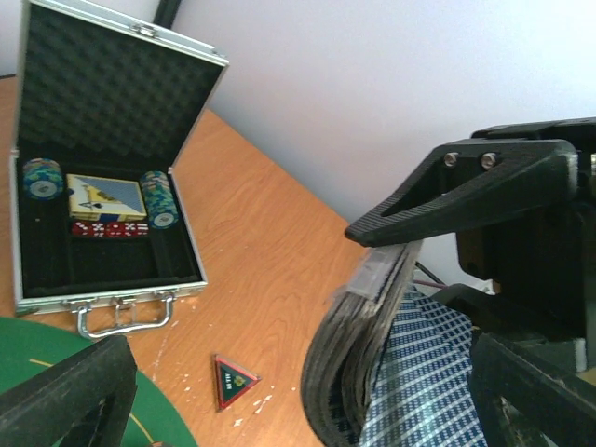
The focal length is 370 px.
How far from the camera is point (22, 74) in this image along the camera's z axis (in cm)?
37.3

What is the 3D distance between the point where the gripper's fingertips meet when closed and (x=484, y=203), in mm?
83

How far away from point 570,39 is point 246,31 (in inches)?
22.82

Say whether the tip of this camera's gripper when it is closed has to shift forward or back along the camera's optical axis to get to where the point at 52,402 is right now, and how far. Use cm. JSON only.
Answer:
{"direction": "back", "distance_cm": 3.1}

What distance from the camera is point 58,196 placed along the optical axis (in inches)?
18.12

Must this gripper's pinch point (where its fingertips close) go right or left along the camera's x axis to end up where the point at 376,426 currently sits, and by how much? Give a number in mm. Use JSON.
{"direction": "right", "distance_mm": 18}

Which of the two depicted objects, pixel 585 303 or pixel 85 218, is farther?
pixel 85 218

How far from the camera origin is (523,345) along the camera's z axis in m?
0.140

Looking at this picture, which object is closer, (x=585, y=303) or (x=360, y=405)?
(x=360, y=405)

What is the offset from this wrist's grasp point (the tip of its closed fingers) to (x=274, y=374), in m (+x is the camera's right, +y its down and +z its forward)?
(-0.029, 0.167, 0.392)

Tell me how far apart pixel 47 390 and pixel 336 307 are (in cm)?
6.1

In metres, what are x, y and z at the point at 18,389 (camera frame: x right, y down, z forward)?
(-0.050, 0.030, 0.065)

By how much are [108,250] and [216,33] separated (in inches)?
21.86

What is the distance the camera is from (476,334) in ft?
0.479

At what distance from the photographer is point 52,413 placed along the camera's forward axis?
6.3 centimetres

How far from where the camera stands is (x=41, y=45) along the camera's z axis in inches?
14.01

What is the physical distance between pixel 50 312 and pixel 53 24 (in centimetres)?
28.8

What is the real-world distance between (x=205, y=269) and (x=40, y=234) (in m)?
0.208

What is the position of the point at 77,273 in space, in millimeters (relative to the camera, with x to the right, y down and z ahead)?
(-251, 56, 417)

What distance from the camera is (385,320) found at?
88 mm

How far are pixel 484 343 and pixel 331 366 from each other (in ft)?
0.121

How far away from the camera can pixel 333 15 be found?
68.3 cm

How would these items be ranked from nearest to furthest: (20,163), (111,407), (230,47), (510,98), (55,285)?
(111,407) < (55,285) < (20,163) < (510,98) < (230,47)

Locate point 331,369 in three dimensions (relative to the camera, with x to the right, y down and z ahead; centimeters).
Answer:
(0.9, 3.6, 9.0)

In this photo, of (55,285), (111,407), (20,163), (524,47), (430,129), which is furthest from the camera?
(430,129)

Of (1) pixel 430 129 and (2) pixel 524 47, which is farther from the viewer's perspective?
(1) pixel 430 129

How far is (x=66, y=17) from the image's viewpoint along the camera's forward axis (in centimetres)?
34.2
